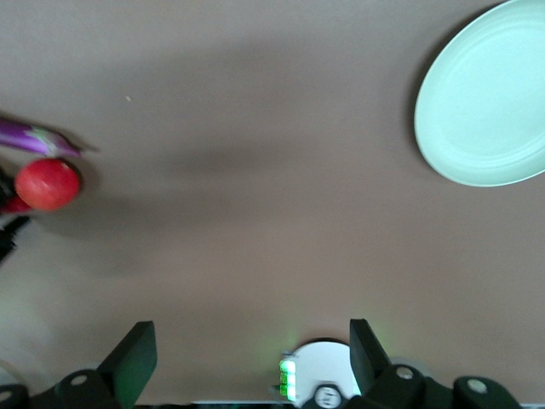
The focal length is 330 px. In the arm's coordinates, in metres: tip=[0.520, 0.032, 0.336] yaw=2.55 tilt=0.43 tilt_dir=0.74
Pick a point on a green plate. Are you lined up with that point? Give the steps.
Green plate: at (489, 102)
Going straight down, the gripper lands at: (289, 125)
Offset right in the image ≈ 0.252 m
Offset up in the image ≈ 0.037 m
Image right, in the arm's axes = (cos(yaw), sin(yaw)) = (cos(2.55), sin(2.55)) = (-0.830, 0.558)
Image up, in the arm's axes = (-sin(yaw), cos(yaw)) = (-0.558, -0.830)
Move = offset right * image right + offset up * image up = 0.252 * (-0.830, 0.558) + 0.037 * (-0.558, -0.830) = (-0.230, 0.110) m
New position = tip + move = (0.520, 0.032) + (-0.230, 0.110) = (0.290, 0.142) m
Length of the move = sqrt((-0.230)^2 + 0.110^2) = 0.255 m
Lined up (within 0.02 m)? 0.255 >= 0.02, so no
